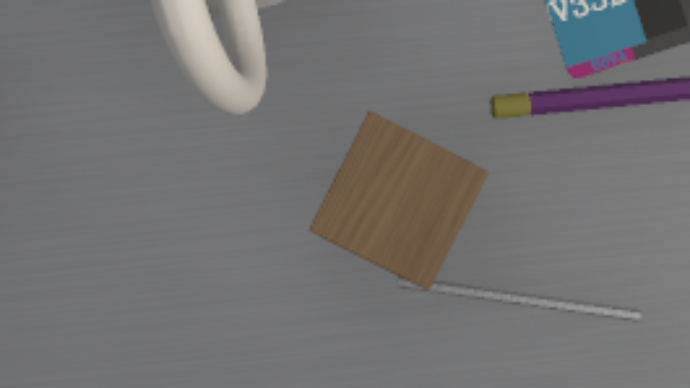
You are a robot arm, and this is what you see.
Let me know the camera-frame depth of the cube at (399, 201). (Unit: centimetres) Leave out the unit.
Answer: 21.8
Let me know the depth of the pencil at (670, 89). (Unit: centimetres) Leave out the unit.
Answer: 23.8
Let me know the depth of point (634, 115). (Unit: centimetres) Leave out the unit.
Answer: 24.5
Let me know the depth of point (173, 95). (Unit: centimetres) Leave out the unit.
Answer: 26.1
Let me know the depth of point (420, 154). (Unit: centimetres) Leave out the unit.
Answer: 21.7
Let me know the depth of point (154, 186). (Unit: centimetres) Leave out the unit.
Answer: 26.1
